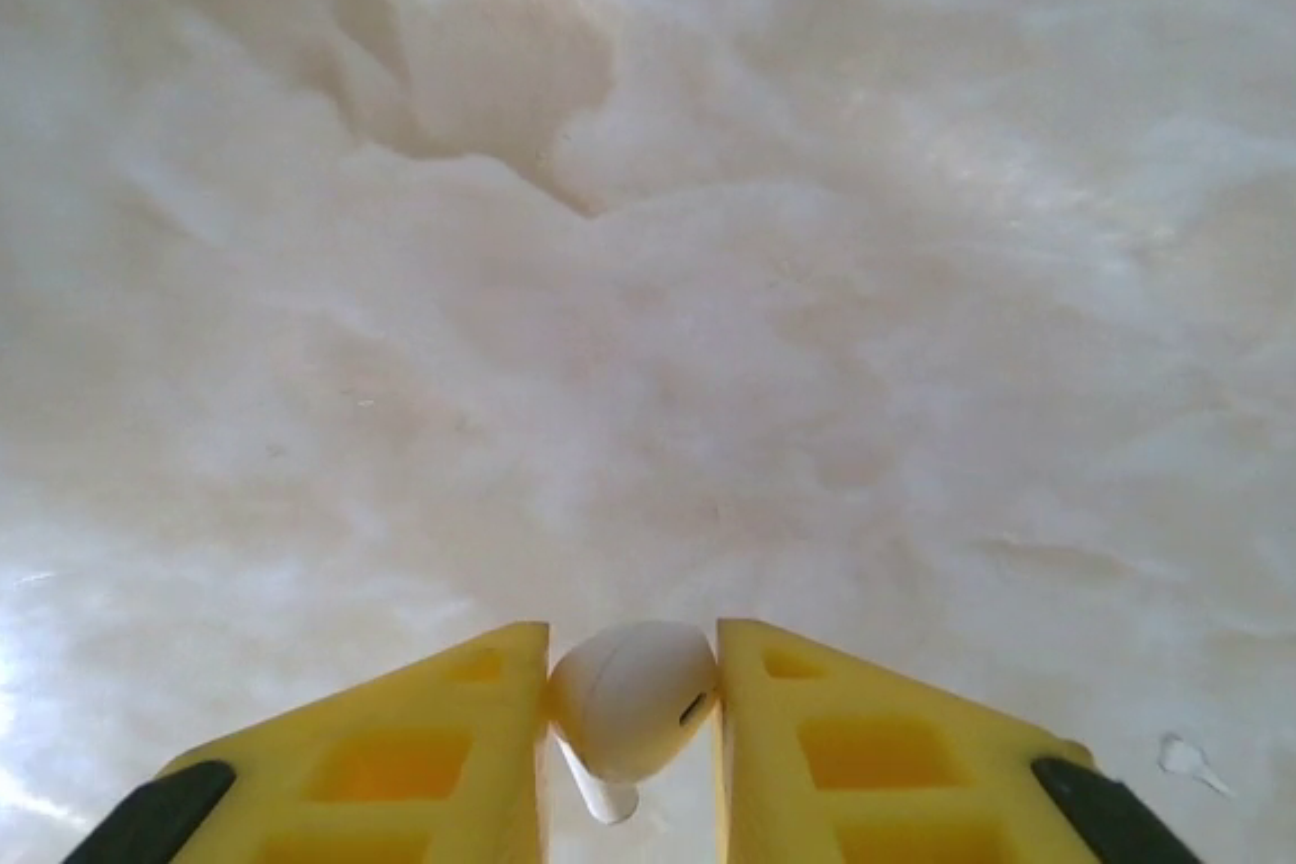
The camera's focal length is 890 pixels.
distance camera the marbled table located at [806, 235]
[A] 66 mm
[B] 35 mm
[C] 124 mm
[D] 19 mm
C
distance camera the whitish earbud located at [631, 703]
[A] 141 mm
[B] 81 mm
B
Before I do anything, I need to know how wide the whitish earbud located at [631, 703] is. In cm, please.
1.4 cm
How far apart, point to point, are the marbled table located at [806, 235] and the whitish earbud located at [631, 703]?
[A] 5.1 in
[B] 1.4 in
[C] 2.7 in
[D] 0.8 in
C
